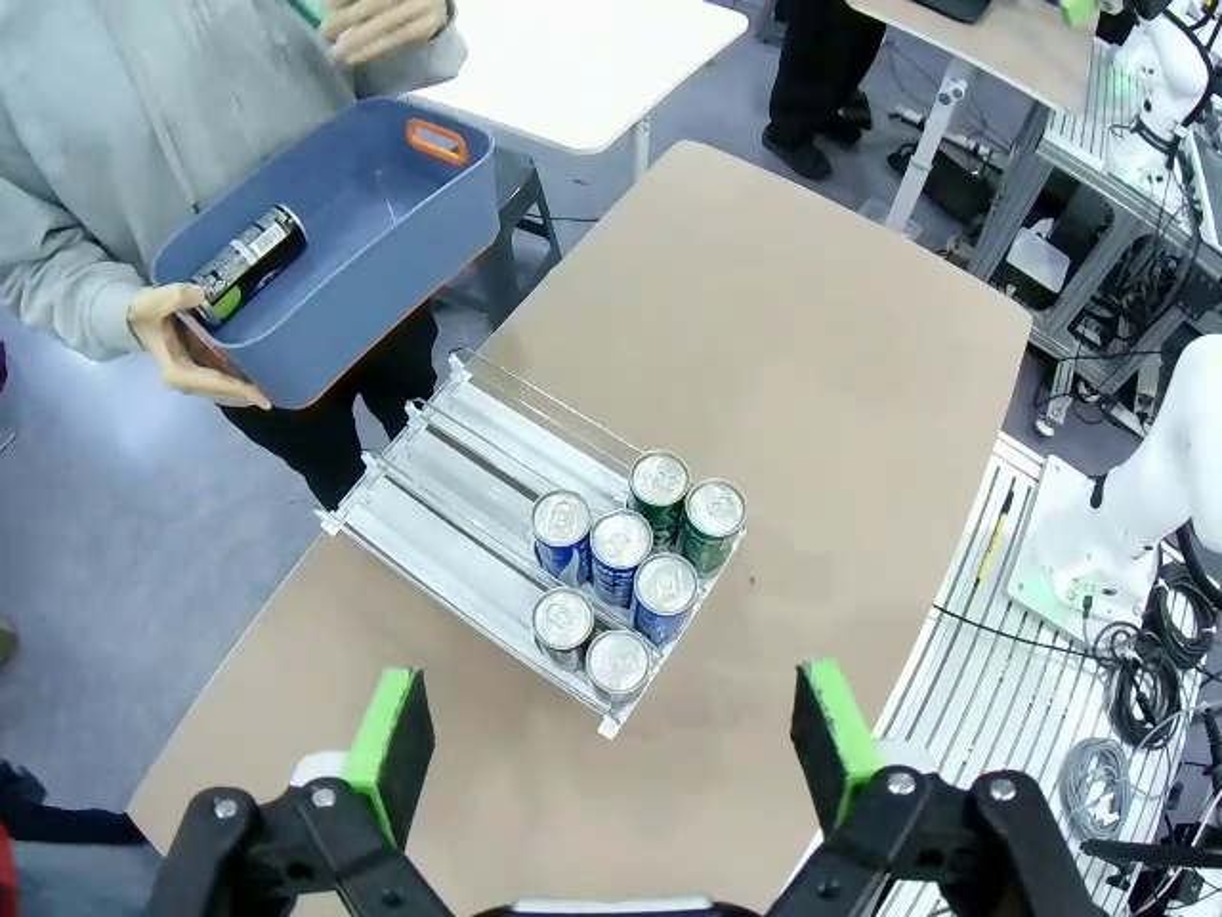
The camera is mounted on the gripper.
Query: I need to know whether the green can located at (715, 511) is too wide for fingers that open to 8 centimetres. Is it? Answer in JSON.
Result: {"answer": false}
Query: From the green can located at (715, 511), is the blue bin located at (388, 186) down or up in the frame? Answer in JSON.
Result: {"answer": "up"}
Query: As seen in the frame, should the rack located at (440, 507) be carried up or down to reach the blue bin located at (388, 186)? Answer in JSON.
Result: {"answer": "up"}
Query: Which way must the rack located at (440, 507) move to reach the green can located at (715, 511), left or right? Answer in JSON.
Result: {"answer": "right"}
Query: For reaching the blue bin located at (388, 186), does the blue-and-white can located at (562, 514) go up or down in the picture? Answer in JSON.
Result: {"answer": "up"}
